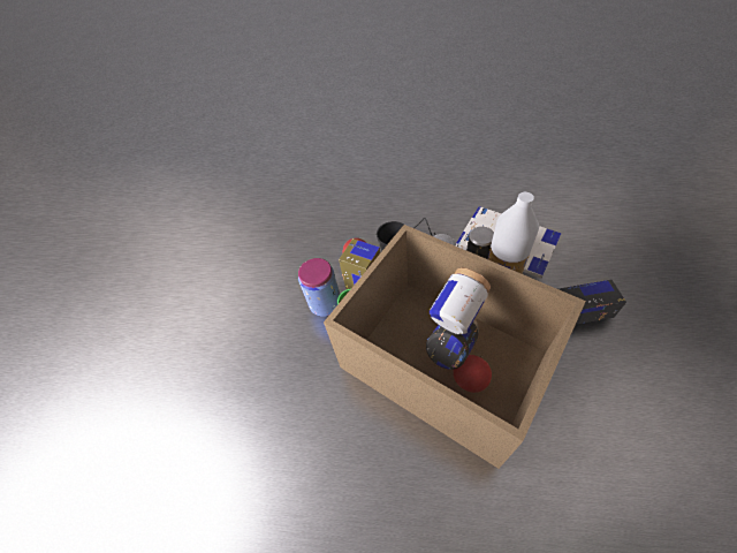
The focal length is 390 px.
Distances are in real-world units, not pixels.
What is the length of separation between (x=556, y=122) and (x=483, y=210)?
0.546 m

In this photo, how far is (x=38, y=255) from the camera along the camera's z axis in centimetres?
127.3

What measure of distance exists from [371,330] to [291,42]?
1.752 meters

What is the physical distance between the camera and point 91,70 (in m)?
2.051

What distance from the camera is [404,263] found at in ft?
3.197

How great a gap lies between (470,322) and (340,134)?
3.370ft

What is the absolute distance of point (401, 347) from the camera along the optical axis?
0.958m

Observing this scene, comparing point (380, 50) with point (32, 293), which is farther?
point (380, 50)

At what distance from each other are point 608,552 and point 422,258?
65.2 cm

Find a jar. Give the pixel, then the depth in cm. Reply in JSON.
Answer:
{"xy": [451, 346], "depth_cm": 80.2}

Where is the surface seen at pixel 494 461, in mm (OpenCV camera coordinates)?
(246, 360, 767)

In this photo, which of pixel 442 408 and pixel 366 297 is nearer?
pixel 442 408

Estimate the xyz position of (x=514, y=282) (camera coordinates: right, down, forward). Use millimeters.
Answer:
(298, 13, 804)

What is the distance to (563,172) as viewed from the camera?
1.270 metres

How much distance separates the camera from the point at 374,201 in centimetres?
127.4

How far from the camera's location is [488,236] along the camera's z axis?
0.983m

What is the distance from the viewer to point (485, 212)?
118.1 centimetres

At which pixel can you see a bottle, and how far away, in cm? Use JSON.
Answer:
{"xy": [515, 234], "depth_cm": 82.6}

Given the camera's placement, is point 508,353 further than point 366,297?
Yes
